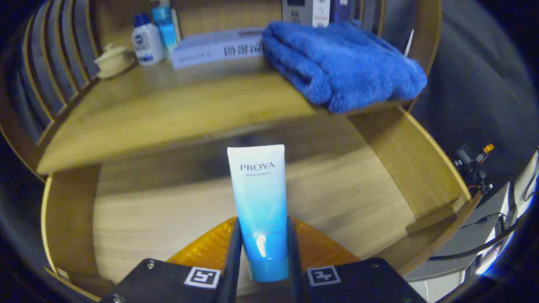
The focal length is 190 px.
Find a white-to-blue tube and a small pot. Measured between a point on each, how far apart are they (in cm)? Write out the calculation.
White-to-blue tube: at (257, 162), depth ≈ 11.6 cm
Small pot: at (117, 67), depth ≈ 26.7 cm
Offset across the image ≈ 36.3 cm
Depth offset = 26.7 − 11.6 = 15.1 cm
Distance = √(offset across the image² + depth offset²) = √(36.3² + 15.1²) = 39.3 cm
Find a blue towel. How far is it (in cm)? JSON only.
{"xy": [340, 64], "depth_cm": 14.2}
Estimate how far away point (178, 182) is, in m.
0.25
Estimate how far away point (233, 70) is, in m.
0.24
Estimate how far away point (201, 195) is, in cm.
23.4
